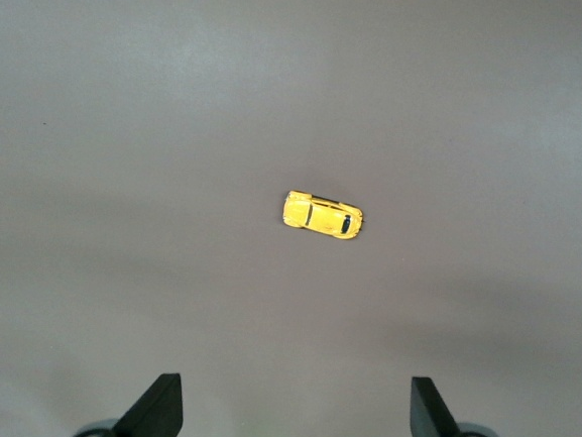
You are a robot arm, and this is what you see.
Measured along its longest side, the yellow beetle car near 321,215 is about 105 mm.
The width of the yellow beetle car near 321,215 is 45 mm.
